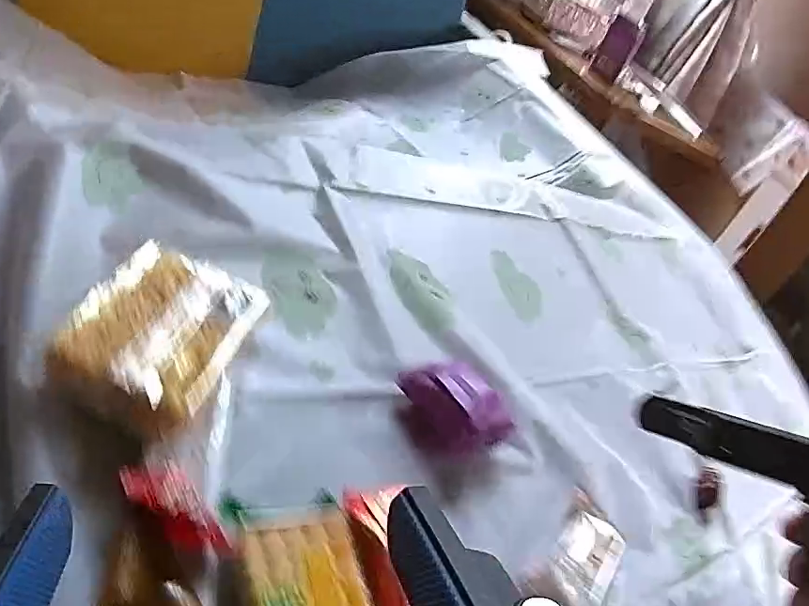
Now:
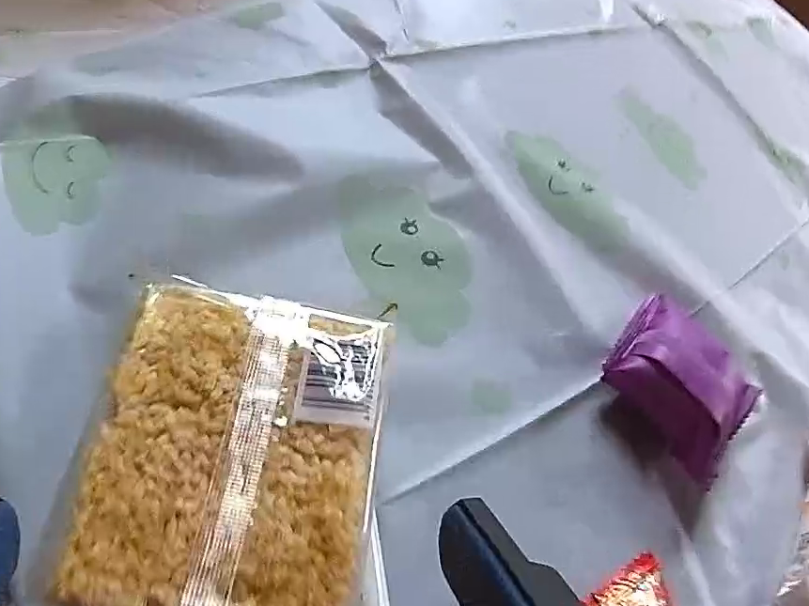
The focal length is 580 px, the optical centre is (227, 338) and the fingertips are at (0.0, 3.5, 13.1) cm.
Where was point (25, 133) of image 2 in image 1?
[99, 150]
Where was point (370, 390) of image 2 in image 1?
[245, 314]
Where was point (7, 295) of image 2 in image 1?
[65, 228]
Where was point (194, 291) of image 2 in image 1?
[172, 252]
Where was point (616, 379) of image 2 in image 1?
[410, 391]
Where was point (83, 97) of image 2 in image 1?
[137, 145]
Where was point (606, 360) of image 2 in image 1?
[405, 377]
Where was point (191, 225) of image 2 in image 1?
[178, 235]
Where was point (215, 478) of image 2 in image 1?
[154, 324]
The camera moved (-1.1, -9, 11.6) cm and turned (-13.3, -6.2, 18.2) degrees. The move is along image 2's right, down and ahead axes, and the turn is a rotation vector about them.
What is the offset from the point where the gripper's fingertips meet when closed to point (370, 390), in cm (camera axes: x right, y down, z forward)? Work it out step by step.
Same point in image 1: (245, 314)
Lens distortion: small
With the camera's turn undone = (245, 314) rotated by (13.3, 6.2, -18.2) degrees = (279, 162)
Shift in y = 162 - 390 = -228 px
Pixels from centre = 162 - 338 = -176 px
Depth = (focal length · move down - pixels from centre · move ahead) / shift = (580 · (-9) - (-176) · 11.6) / (-228) = (-5220 - (-2041.6)) / (-228) = -3178.4 / (-228) = 13.9 cm
Right of the camera = (x - centre x) · depth / focal length = (370 - 227) · 13.9 / 580 = 3.4 cm
Down from the camera = (y - centre y) · depth / focal length = (390 - 338) · 13.9 / 580 = 1.2 cm
From the fingertips = (right, down, depth) - fingertips = (3.4, 1.2, 13.9) - (0.0, 3.5, 13.1) = (3.4, -2.3, 0.8) cm
Between the fingers? no
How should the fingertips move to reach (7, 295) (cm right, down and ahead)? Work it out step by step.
Same point in image 1: (65, 228)
Lens distortion: small
With the camera's turn undone = (65, 228) rotated by (13.3, 6.2, -18.2) degrees = (74, 137)
Shift in y = 137 - 295 = -158 px
Pixels from centre = 137 - 338 = -201 px
Depth = (focal length · move down - pixels from centre · move ahead) / shift = (580 · (-9) - (-201) · 11.6) / (-158) = (-5220 - (-2331.6)) / (-158) = -2888.4 / (-158) = 18.3 cm
Right of the camera ≈ -7.3 cm
Down from the camera ≈ -1.4 cm
From the fingertips = (right, down, depth) - fingertips = (-7.3, -1.4, 18.3) - (0.0, 3.5, 13.1) = (-7.3, -4.9, 5.2) cm
Between the fingers? no
